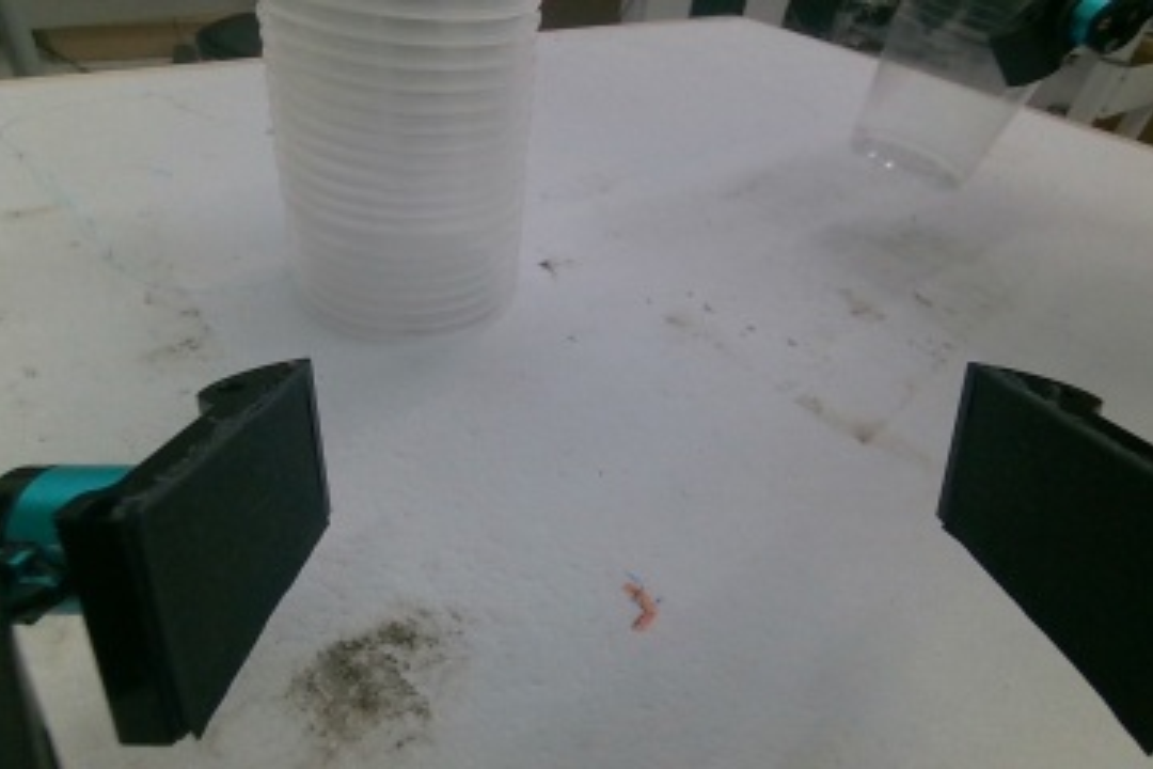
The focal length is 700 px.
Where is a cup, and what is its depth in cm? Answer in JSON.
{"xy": [940, 107], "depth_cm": 27.7}
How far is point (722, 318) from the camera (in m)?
0.239
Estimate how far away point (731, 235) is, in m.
0.291
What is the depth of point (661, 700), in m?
0.132
